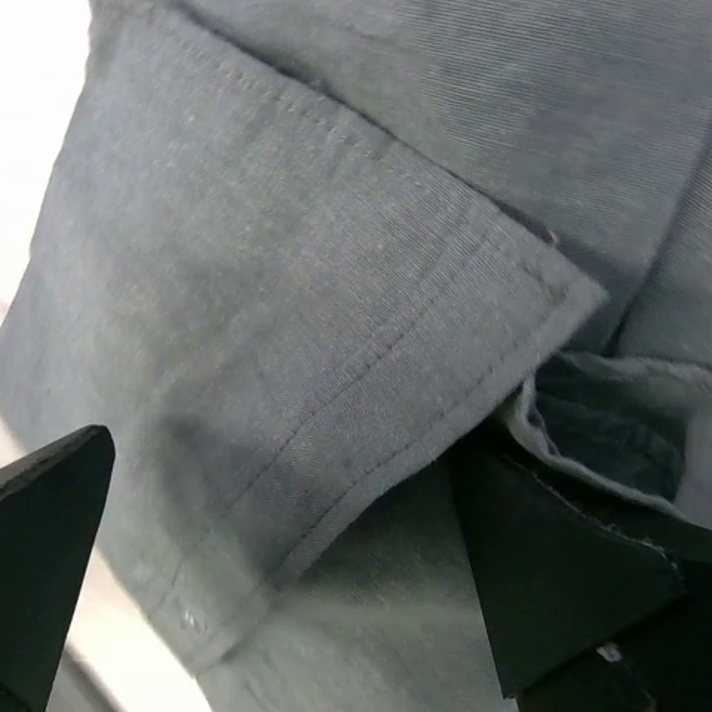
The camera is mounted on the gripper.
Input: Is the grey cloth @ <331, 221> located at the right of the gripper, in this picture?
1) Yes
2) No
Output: 1) Yes
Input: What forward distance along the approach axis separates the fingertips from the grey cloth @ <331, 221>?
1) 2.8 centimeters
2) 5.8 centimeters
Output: 1) 2.8 centimeters
